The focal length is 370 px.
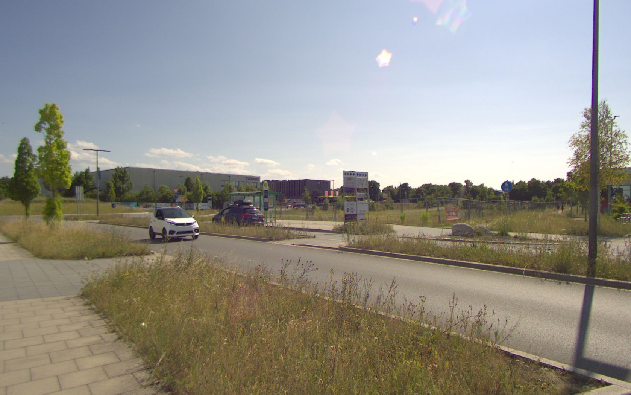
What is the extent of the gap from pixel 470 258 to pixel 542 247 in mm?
1595

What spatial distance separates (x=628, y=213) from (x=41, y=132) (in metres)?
35.3

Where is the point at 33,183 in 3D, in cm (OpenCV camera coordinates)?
(-1941, -89, 2505)

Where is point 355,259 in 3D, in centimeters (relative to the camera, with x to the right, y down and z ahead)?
(106, 159, 983)

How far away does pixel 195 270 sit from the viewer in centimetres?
753

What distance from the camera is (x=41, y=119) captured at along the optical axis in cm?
1654

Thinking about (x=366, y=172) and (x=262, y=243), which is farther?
(x=366, y=172)

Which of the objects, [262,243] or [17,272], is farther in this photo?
[262,243]

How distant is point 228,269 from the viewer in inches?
299

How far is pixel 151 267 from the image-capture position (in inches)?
279

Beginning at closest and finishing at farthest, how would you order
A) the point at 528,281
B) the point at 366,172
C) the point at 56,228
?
the point at 528,281 → the point at 56,228 → the point at 366,172

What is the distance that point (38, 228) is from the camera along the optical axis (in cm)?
1590

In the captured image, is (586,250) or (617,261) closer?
(617,261)

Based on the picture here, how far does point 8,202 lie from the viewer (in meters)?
46.7

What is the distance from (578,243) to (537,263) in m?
1.31

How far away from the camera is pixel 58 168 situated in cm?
1664

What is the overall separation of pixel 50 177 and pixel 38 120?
246 centimetres

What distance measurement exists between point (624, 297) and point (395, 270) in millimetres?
3914

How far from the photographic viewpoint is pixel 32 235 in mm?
13973

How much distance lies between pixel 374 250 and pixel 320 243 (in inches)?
94.8

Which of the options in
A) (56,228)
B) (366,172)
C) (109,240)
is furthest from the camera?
(366,172)

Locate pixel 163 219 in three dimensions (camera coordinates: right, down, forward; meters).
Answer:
(-6.93, 0.98, 16.67)

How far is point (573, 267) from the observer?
762cm
